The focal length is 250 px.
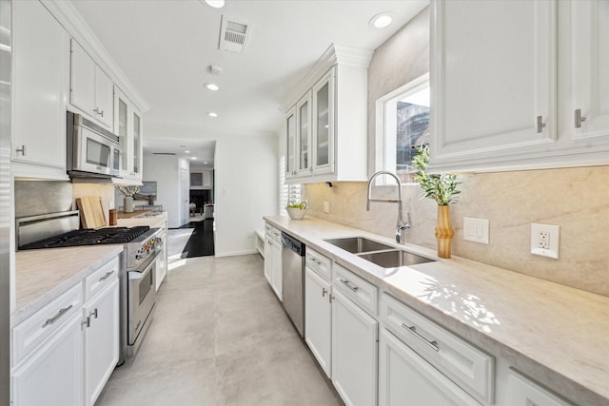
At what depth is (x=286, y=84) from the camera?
2.80m

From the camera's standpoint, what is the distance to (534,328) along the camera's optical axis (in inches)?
27.0

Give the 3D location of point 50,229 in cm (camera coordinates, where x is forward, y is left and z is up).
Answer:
(193, 198, -21)

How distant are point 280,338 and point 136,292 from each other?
4.06ft

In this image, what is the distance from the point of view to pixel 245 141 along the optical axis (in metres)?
4.98

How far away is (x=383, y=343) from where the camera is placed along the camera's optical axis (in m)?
1.08

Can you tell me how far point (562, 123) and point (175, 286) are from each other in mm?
3890

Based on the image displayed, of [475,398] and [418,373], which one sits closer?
[475,398]

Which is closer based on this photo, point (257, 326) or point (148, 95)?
point (257, 326)

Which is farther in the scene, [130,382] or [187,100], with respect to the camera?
[187,100]

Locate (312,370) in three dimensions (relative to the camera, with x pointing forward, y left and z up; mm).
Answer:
(1835, -60, -1243)

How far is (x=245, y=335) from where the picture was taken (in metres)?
2.27

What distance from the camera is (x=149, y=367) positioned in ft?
6.06

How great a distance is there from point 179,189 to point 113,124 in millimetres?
6265

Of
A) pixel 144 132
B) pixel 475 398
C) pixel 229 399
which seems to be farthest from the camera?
pixel 144 132

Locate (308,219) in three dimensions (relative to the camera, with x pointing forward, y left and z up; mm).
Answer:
(3299, -57, -216)

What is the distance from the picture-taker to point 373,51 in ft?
7.00

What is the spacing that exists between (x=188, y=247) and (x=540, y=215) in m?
5.92

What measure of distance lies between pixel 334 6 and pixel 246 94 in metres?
1.78

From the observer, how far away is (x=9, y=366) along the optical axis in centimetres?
67

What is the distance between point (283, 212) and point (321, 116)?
2880mm

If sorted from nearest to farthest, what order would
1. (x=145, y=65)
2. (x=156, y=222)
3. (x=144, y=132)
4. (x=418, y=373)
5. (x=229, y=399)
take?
1. (x=418, y=373)
2. (x=229, y=399)
3. (x=145, y=65)
4. (x=156, y=222)
5. (x=144, y=132)

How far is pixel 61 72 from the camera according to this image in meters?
1.61
